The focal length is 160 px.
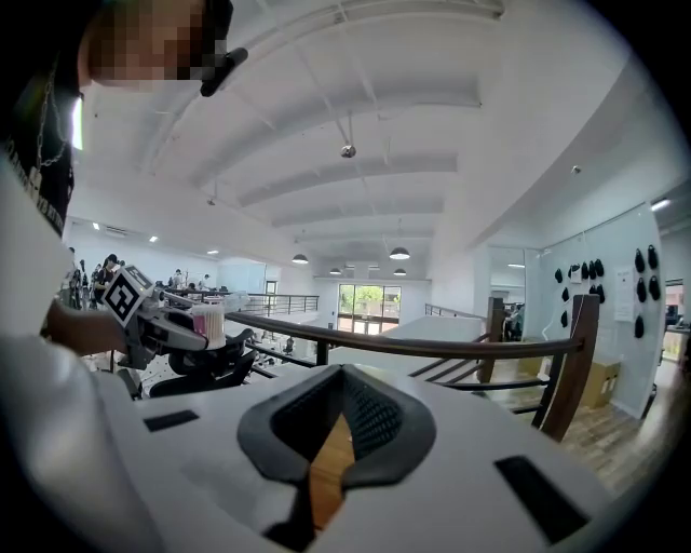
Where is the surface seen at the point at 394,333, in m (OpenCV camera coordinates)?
(0.696, 0.715, 2.161)

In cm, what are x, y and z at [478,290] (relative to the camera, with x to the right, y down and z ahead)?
(255.9, 15.9, 260.4)

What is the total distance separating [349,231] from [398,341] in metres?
5.299

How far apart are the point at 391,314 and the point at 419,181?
15.559 feet

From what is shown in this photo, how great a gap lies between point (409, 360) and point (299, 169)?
4.026m

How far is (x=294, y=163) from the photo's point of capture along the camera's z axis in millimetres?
2842

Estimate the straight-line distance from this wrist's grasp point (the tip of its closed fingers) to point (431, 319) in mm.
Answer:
2307

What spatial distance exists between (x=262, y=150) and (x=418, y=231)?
495.1 centimetres

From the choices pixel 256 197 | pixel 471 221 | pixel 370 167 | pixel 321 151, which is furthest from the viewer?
pixel 256 197

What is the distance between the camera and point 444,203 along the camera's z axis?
3.682 m

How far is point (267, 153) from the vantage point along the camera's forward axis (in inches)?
98.40

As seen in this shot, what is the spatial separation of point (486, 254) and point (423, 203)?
6.972 ft

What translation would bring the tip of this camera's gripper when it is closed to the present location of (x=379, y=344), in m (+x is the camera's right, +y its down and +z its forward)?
(0.181, 0.256, 0.667)

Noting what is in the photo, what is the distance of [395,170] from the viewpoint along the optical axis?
2.778 m

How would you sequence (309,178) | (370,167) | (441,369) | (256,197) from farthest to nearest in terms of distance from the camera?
(256,197) > (309,178) > (370,167) > (441,369)

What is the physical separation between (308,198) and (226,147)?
2319 mm

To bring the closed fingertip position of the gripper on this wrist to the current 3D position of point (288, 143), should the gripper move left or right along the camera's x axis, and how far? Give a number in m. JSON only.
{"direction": "left", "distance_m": 0.969}

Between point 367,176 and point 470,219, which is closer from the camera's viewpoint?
point 470,219

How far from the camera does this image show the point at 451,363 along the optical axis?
178.2 centimetres

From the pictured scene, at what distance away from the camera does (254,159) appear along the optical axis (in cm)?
260.2

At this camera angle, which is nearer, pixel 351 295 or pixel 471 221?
pixel 471 221

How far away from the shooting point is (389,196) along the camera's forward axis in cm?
379.0

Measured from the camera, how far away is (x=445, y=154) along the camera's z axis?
226.0 centimetres

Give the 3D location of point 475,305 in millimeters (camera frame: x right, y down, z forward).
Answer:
(2477, 443, 2595)

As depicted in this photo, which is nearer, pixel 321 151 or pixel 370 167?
pixel 321 151

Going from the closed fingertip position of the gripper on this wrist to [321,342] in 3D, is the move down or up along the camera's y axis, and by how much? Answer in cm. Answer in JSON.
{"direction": "down", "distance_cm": 29.4}

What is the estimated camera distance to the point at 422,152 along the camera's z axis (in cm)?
233.6
